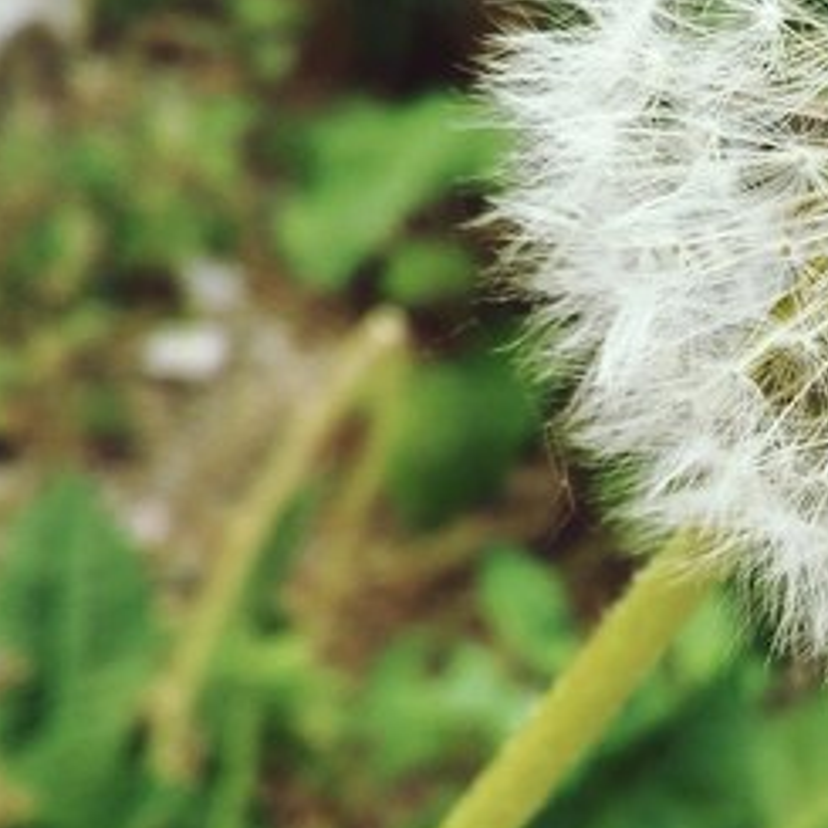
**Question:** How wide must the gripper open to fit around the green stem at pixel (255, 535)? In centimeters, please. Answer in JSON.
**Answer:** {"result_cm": 0.5}

